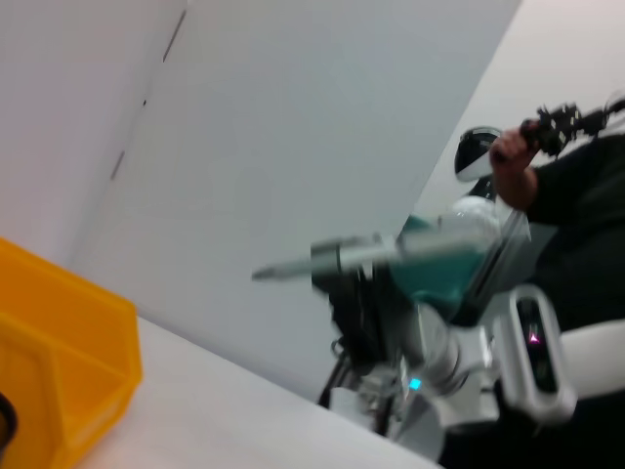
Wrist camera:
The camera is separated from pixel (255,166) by 830 mm.
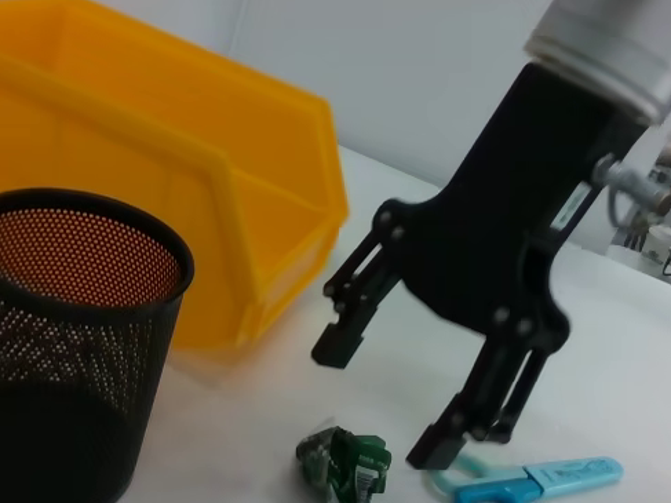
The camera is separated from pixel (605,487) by 457 mm.
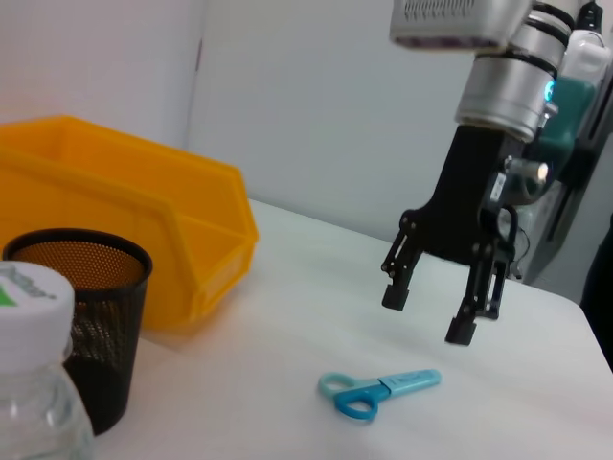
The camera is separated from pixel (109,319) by 330 mm.
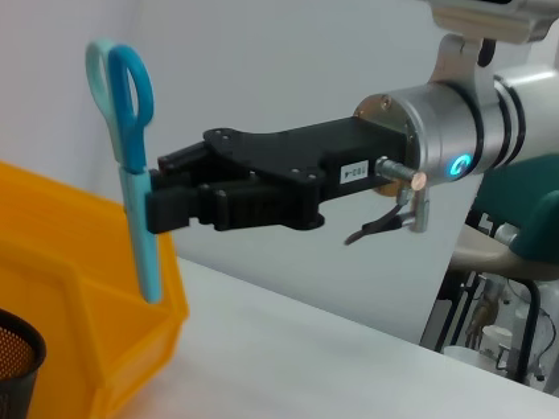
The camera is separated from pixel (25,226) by 582 mm.
